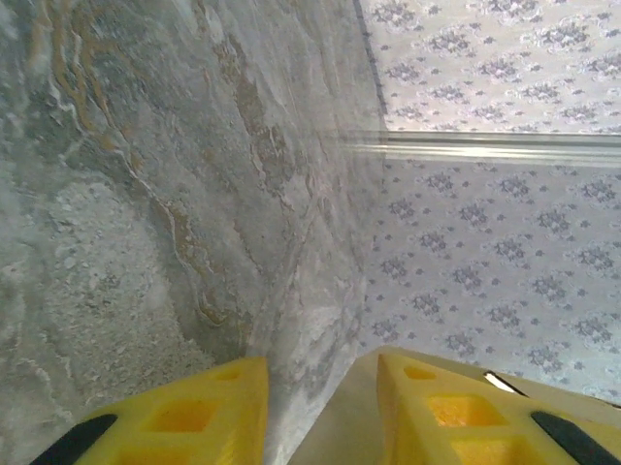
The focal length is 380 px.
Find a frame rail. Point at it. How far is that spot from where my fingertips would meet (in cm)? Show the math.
Where the fingertips would meet: at (320, 376), depth ≈ 9.3 cm
Frame rail: at (484, 145), depth ≈ 69.8 cm
Ahead = object depth - fingertip depth = 69.8 - 9.3 = 60.5 cm
Right of the fingertips ≈ 31.1 cm
Down from the fingertips ≈ -19.6 cm
Distance = √(ahead² + right² + down²) = √(60.5² + 31.1² + (-19.6)²) = 70.8 cm
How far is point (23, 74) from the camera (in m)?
0.110
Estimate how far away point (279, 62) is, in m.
0.261
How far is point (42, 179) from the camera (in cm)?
11.9
